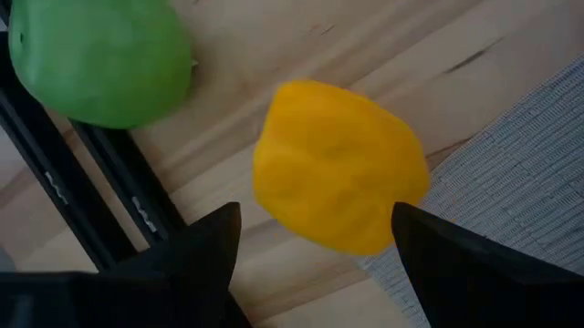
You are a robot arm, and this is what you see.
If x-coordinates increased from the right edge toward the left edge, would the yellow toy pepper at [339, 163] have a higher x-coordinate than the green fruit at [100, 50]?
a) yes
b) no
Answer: b)
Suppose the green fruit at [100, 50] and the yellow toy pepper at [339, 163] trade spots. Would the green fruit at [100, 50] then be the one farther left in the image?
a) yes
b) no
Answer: b)
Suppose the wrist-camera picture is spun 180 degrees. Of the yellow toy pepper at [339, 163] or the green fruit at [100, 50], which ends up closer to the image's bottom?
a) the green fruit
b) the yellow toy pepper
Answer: a)
